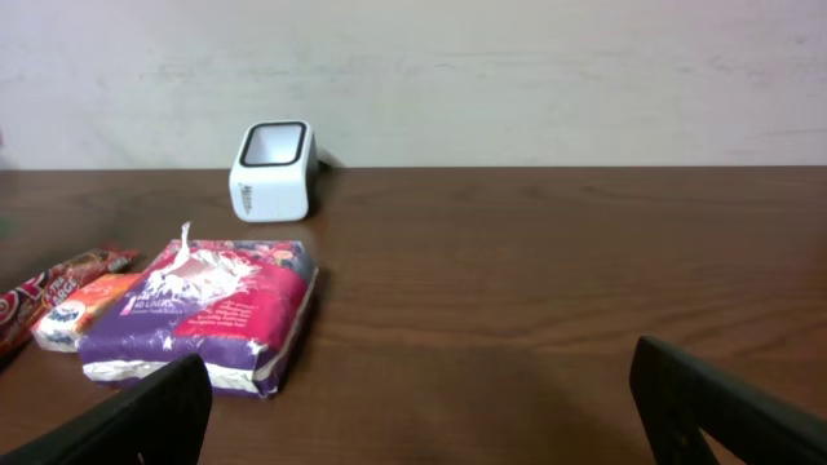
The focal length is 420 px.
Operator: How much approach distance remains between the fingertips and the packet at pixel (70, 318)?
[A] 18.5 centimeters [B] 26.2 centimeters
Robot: [A]
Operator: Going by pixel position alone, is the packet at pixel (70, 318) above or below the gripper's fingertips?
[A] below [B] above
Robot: [B]
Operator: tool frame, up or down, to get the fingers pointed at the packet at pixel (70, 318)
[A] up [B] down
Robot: [B]
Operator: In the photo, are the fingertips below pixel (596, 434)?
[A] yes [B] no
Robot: [B]
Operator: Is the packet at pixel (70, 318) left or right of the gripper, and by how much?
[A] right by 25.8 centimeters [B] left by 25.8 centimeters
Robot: [B]
